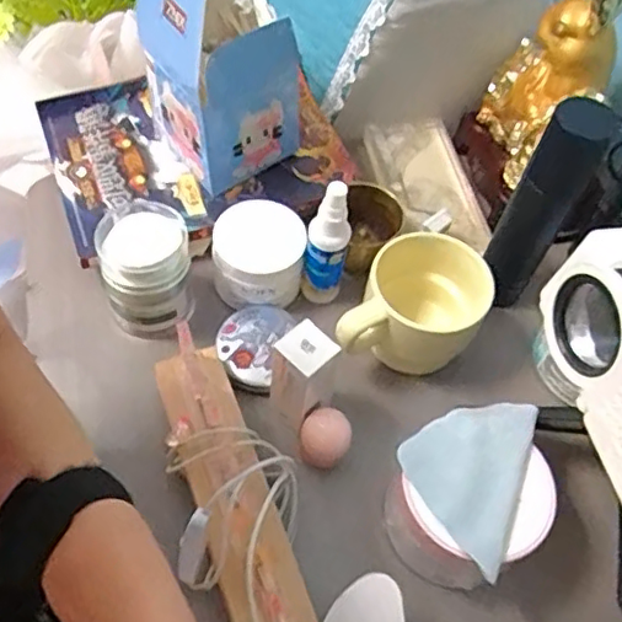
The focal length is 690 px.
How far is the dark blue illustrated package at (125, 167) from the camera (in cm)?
56.9
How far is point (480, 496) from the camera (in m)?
0.397
